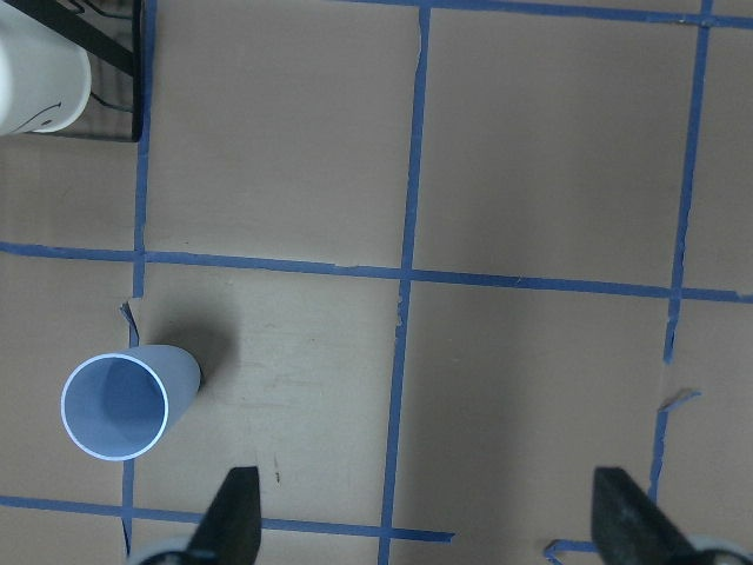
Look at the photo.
Query: Left/right offset of the cup located at column 124, row 397 with respect to the end effector?
Result: Roughly 23.3 cm left for the cup located at column 124, row 397.
Query: Distance the end effector must still advance to come level with the cup located at column 124, row 397?
Result: Approx. 29.8 cm.
